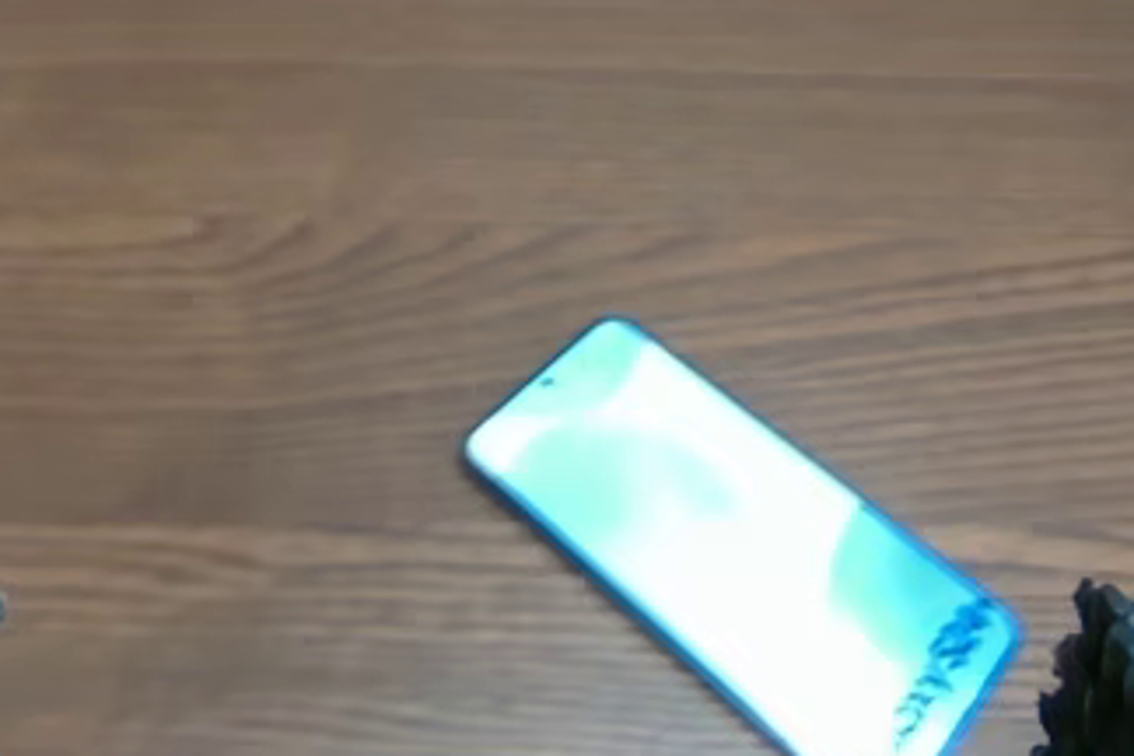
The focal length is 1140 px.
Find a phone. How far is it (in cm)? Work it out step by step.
Location: (834, 628)
Edge pixels: (546, 368), (960, 735)
Size in the image = sqrt((960 - 546)^2 + (735 - 368)^2) = 553 px
True size ≈ 15.6 cm
Distance = focal length * true size / size in the image = 1140 * 15.6 / 553 = 32.2 cm
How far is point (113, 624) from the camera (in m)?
0.313
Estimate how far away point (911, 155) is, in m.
0.457
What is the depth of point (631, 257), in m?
0.412
